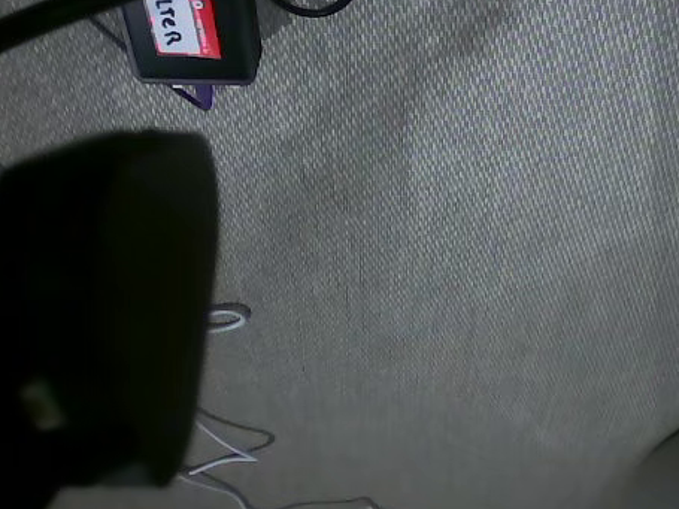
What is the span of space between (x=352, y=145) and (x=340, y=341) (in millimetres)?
300

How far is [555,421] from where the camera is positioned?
44.06 inches

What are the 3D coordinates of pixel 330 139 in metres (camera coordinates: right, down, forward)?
(-0.006, -0.110, 0.794)

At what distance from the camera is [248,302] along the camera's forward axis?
3.176 ft

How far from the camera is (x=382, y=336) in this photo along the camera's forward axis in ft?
3.29

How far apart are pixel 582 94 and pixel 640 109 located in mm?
61

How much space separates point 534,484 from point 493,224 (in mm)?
560

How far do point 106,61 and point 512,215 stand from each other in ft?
1.37

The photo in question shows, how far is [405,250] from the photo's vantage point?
0.90 m

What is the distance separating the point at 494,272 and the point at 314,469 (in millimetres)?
481

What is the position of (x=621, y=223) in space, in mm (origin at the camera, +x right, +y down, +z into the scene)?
(304, -34, 851)

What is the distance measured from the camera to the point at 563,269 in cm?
90.8

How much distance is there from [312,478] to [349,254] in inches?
19.14

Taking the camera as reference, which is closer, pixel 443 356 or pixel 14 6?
pixel 14 6

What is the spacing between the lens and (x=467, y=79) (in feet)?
2.42

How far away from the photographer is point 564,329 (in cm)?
98.1

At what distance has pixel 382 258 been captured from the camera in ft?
2.98

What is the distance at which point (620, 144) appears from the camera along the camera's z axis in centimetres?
78.0

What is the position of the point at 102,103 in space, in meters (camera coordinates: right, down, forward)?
(-0.212, -0.137, 0.781)

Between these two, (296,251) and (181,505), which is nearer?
(296,251)
